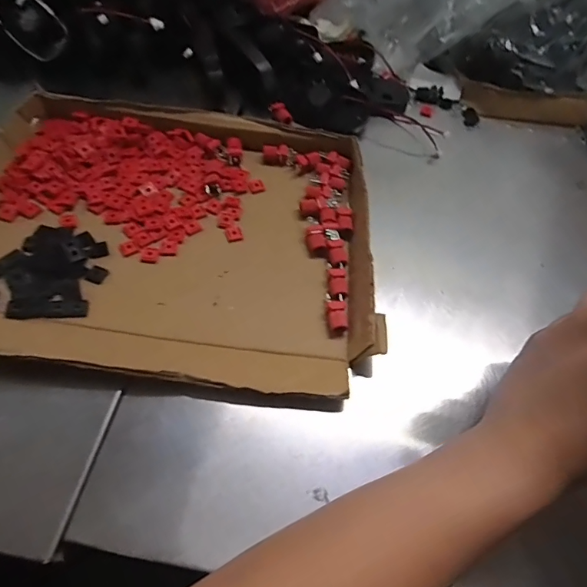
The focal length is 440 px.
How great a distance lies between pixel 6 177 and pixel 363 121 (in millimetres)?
350

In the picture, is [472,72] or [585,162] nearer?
[585,162]

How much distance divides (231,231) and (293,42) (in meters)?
0.249

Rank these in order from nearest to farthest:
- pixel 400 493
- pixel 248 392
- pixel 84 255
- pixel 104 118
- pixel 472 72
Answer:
pixel 400 493 → pixel 248 392 → pixel 84 255 → pixel 104 118 → pixel 472 72

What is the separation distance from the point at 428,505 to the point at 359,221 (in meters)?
0.231

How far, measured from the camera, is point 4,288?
1.052 feet

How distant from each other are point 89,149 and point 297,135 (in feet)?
0.636

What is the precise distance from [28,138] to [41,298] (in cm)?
17.9

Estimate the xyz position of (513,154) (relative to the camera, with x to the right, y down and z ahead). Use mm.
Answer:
(252, -160, 501)

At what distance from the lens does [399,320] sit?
0.550m

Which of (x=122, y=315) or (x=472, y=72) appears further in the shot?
(x=472, y=72)

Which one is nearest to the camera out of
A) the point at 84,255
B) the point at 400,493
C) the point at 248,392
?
the point at 400,493

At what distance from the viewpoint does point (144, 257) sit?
35.7 cm

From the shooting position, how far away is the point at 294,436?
41.9 cm

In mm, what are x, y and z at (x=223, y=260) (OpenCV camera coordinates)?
(-58, -27, 365)

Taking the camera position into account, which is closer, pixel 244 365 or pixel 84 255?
pixel 244 365

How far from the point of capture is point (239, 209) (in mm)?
395

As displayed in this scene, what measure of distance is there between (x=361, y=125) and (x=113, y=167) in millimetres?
263

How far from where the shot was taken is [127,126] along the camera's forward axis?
419mm

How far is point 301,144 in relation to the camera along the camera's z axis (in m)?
0.428

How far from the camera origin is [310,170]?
0.424 m

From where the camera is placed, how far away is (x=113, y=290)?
1.109ft

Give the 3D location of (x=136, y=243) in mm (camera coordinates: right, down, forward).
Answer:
(-130, -41, 363)
